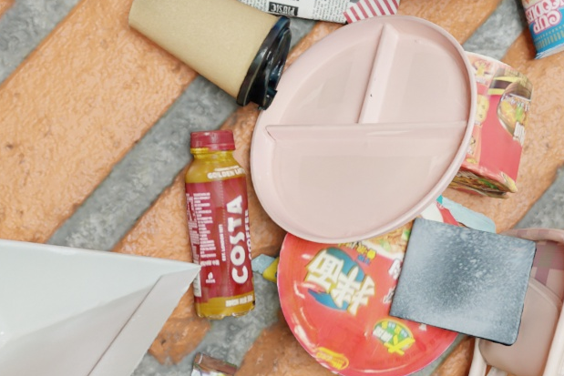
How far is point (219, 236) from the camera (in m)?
0.762
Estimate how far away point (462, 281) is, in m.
0.759
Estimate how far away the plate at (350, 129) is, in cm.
75.6
